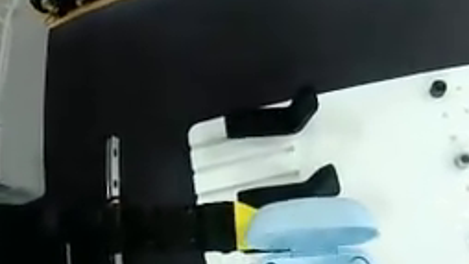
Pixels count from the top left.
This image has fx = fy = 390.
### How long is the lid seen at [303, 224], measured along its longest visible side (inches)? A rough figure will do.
~2 in

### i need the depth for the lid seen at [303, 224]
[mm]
~136 mm

